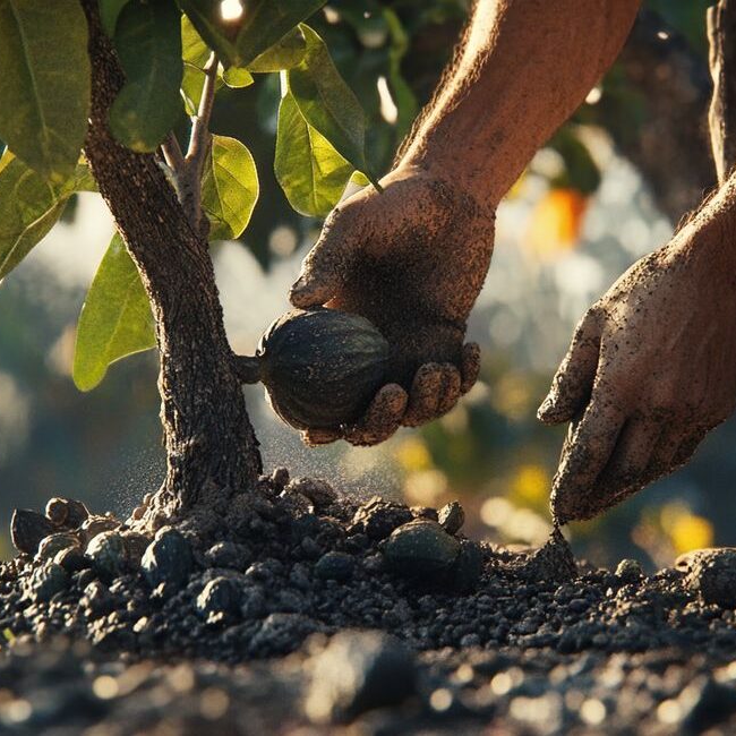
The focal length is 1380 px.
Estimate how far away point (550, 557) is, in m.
2.455
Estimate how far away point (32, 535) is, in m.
2.391
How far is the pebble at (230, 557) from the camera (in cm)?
206.1
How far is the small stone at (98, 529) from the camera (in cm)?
228.5
